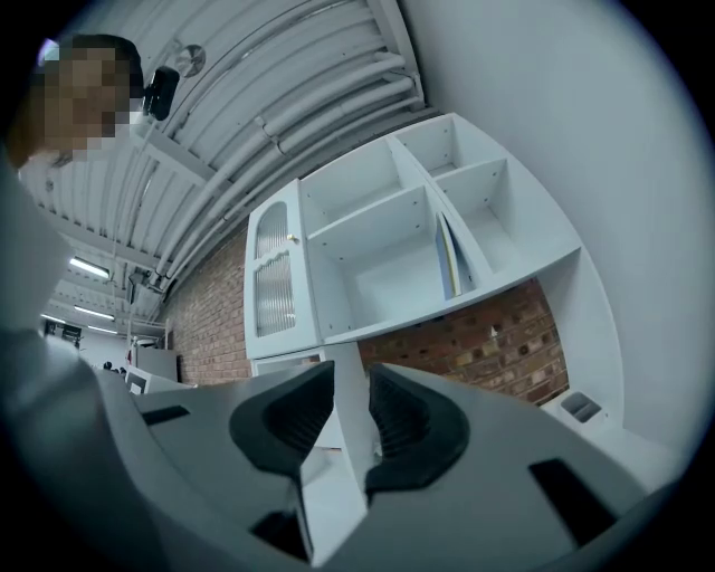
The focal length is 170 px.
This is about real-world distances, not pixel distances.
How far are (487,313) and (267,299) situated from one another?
76.0 cm

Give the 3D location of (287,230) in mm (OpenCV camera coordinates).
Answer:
(-234, -174, 539)

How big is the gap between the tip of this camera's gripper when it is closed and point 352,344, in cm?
48.5

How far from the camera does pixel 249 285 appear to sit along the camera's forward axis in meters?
0.55

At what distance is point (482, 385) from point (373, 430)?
0.41 metres

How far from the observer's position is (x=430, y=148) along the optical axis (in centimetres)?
57.3

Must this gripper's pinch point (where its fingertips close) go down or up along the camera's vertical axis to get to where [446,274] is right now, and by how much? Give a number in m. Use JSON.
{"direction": "up", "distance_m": 0.071}

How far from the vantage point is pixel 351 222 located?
494mm

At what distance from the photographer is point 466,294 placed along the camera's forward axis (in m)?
0.31

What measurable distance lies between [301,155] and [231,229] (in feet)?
3.38

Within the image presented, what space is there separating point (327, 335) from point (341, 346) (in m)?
0.08

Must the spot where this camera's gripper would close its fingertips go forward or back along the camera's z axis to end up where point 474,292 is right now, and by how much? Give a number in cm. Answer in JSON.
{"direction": "forward", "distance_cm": 20.0}

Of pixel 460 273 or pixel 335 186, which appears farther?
pixel 335 186

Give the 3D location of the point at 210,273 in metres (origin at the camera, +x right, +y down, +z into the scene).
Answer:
(-1.498, -0.088, 1.420)

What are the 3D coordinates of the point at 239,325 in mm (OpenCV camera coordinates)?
(-799, 301, 1005)

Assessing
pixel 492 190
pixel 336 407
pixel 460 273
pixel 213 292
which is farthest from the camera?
pixel 213 292

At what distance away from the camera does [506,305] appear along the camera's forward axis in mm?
493

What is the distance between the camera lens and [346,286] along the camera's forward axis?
69.4cm

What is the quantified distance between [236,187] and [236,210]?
258 mm

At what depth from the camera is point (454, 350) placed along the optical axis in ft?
1.74

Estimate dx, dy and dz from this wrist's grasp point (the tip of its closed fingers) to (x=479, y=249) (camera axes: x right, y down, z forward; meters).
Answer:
(0.276, -0.123, 0.211)

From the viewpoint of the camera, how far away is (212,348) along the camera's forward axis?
1105 mm

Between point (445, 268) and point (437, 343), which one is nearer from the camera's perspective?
point (445, 268)

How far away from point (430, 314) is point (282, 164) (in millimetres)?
1439

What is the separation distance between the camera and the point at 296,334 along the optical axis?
0.41 metres

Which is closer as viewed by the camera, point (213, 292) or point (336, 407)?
point (336, 407)

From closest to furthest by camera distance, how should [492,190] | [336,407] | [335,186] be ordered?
1. [336,407]
2. [492,190]
3. [335,186]
